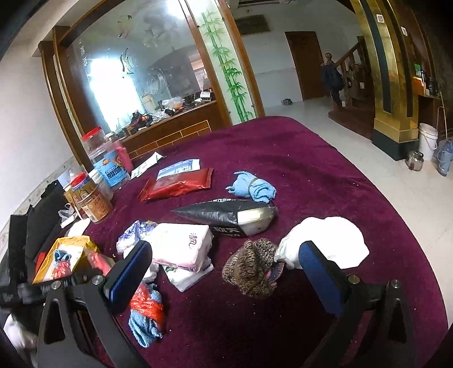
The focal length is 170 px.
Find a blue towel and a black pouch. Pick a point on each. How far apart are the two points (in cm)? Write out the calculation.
Blue towel: at (254, 186), depth ≈ 25.1 cm
Black pouch: at (223, 214), depth ≈ 19.3 cm
Offset across the image ≈ 5.6 cm
Depth offset = 25.1 - 19.3 = 5.8 cm
Straight-line distance = √(offset across the image² + depth offset²) = √(5.6² + 5.8²) = 8.1 cm
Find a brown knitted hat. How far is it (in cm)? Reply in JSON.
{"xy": [250, 268], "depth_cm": 10.8}
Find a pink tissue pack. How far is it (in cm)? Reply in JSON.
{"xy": [184, 243], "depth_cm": 18.0}
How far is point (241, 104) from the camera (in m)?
1.211
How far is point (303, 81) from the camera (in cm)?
348.2
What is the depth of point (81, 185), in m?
0.331
